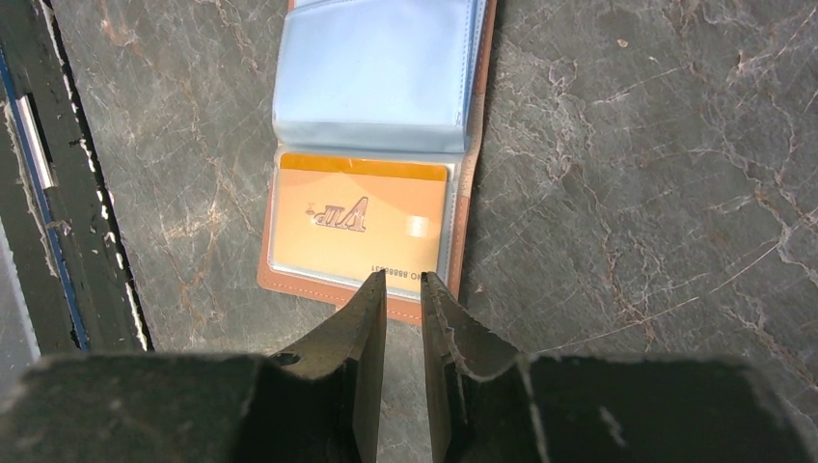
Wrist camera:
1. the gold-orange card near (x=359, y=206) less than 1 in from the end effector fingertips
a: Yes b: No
b
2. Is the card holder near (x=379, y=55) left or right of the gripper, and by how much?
0.4 in left
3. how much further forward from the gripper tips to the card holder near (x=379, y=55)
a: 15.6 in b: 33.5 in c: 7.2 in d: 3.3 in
d
